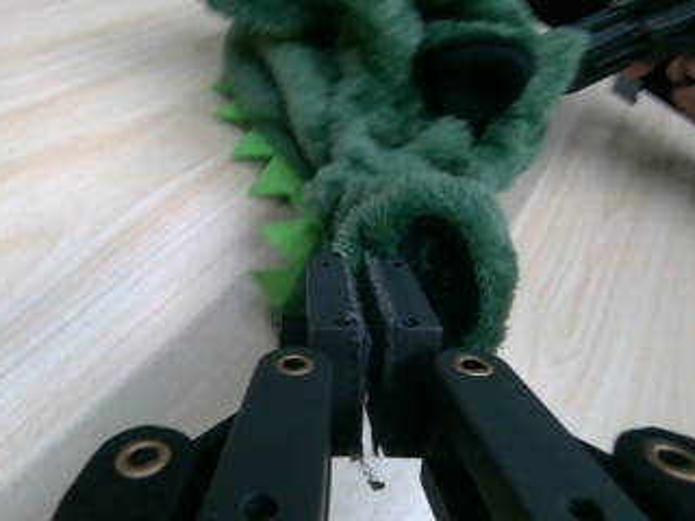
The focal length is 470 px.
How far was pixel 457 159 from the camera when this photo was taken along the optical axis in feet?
0.595

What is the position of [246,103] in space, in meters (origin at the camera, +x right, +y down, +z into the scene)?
(-0.044, -0.069, 0.204)

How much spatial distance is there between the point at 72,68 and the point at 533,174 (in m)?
0.235

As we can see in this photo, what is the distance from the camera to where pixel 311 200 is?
0.161 m

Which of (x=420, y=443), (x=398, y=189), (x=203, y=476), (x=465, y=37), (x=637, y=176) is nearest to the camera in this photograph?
(x=203, y=476)

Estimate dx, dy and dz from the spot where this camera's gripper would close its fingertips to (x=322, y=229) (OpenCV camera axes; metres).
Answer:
(-0.010, -0.019, 0.055)

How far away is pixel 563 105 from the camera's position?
333 millimetres

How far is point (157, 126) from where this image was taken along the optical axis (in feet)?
0.612

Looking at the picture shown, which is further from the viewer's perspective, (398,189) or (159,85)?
(159,85)

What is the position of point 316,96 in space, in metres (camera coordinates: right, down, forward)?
(-0.013, -0.064, 0.183)

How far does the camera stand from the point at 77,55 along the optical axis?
0.193m

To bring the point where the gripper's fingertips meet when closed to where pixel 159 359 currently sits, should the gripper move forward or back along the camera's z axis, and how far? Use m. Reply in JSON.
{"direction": "forward", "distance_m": 0.022}

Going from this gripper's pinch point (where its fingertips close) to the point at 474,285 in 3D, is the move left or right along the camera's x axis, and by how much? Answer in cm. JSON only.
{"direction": "right", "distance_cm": 2.8}

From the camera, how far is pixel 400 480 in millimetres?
143

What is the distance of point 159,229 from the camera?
0.161m

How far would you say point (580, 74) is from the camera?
0.246m

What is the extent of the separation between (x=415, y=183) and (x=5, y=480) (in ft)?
0.399

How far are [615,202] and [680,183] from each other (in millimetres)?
82

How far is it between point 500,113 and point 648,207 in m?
0.157

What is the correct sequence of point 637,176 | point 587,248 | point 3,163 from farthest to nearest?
point 637,176 → point 587,248 → point 3,163

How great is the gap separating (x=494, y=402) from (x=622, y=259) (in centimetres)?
22.7

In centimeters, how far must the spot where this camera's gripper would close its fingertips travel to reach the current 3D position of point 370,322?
2.4

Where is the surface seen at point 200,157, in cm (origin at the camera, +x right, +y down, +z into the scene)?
(-5.9, -4.2, 18.6)

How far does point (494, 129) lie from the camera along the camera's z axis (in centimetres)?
19.6

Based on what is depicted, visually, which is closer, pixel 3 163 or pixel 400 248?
pixel 400 248

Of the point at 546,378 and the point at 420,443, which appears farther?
the point at 546,378
